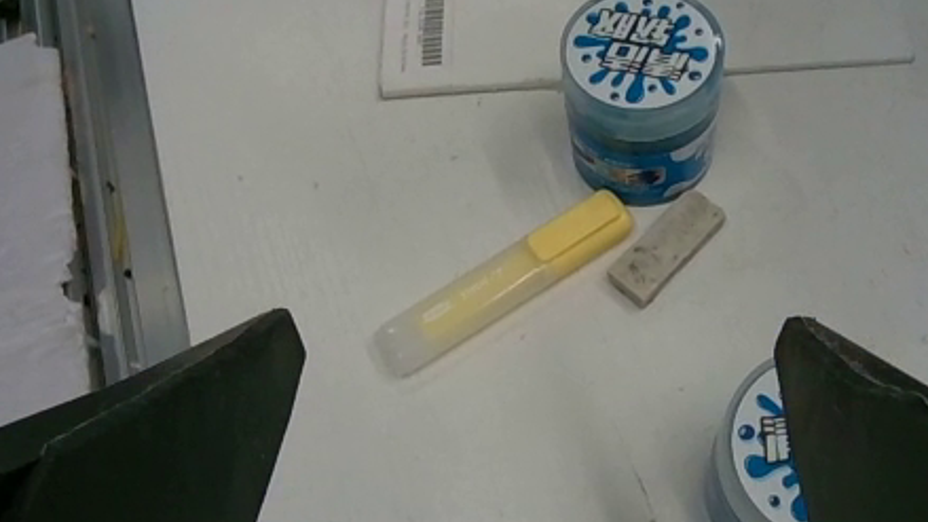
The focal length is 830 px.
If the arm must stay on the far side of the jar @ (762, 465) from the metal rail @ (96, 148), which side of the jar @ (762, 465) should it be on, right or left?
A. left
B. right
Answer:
B. right
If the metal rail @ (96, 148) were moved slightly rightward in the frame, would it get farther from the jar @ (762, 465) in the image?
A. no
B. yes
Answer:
A. no
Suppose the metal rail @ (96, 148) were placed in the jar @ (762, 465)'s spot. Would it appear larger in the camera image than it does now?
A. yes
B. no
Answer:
A. yes
